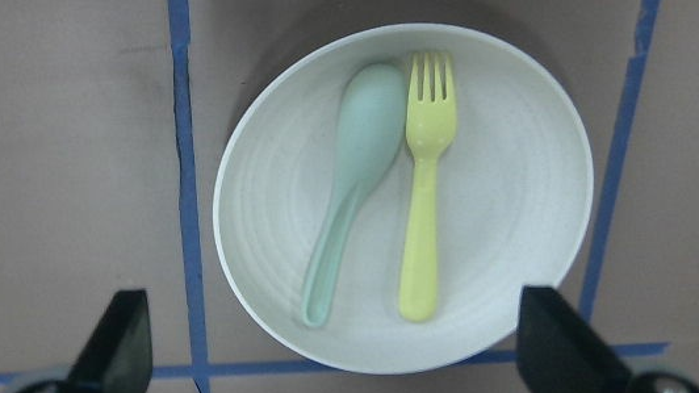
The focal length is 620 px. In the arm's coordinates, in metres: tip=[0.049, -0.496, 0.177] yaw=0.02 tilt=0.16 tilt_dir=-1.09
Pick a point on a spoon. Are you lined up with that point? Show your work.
Spoon: pixel (373, 105)
Going straight down, the gripper lands at: (293, 117)
Error right in the image ≈ 0.039 m
Error up in the image ≈ 0.009 m
Image right, in the arm's axes = (cos(yaw), sin(yaw)) = (cos(0.02), sin(0.02)) = (1.000, 0.020)
Image up, in the arm's axes = (-sin(yaw), cos(yaw)) = (-0.020, 1.000)
Move = error right × image right + error up × image up = 0.039 × (1.000, 0.020) + 0.009 × (-0.020, 1.000) = (0.039, 0.010) m
New position = tip + move = (0.049, -0.496) + (0.039, 0.010) = (0.088, -0.486) m
Distance to move = √(0.039² + 0.010²) = 0.040 m
Lined up (within 0.02 m)? 0.040 ≥ 0.02, so no
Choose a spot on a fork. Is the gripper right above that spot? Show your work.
Fork: pixel (431, 101)
Going straight down, the gripper lands at: (293, 117)
Error right in the image ≈ 0.067 m
Error up in the image ≈ 0.010 m
Image right, in the arm's axes = (cos(yaw), sin(yaw)) = (cos(0.02), sin(0.02)) = (1.000, 0.020)
Image up, in the arm's axes = (-sin(yaw), cos(yaw)) = (-0.020, 1.000)
Move = error right × image right + error up × image up = 0.067 × (1.000, 0.020) + 0.010 × (-0.020, 1.000) = (0.067, 0.011) m
New position = tip + move = (0.049, -0.496) + (0.067, 0.011) = (0.116, -0.485) m
Distance to move = √(0.067² + 0.011²) = 0.068 m
Lined up (within 0.02 m)? 0.068 ≥ 0.02, so no
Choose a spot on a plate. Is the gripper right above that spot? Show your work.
Plate: pixel (517, 171)
Going straight down, the gripper lands at: (293, 117)
Error right in the image ≈ 0.124 m
Error up in the image ≈ -0.037 m
Image right, in the arm's axes = (cos(yaw), sin(yaw)) = (cos(0.02), sin(0.02)) = (1.000, 0.020)
Image up, in the arm's axes = (-sin(yaw), cos(yaw)) = (-0.020, 1.000)
Move = error right × image right + error up × image up = 0.124 × (1.000, 0.020) + (-0.037) × (-0.020, 1.000) = (0.125, -0.035) m
New position = tip + move = (0.049, -0.496) + (0.125, -0.035) = (0.174, -0.531) m
Distance to move = √(0.125² + (-0.035)²) = 0.130 m
Lined up (within 0.02 m)? 0.130 ≥ 0.02, so no
